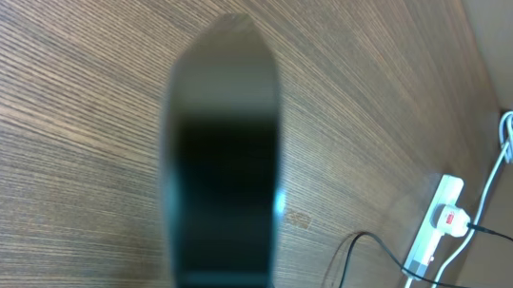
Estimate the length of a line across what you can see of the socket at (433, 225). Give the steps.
Physical size ≈ 19.5 cm
Edge pixels: (413, 272), (454, 177)
Size in the image = √((454 − 413)² + (272 − 177)²) = 103 px
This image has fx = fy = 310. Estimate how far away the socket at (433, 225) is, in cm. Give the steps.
Distance from the camera = focal length × physical size / size in the image = 310 × 19.5 / 103 = 58.7 cm
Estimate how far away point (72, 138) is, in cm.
19.0
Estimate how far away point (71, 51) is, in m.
0.179
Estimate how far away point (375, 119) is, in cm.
38.9
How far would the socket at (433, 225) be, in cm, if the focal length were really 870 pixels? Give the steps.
Distance from the camera = focal length × physical size / size in the image = 870 × 19.5 / 103 = 164.7 cm
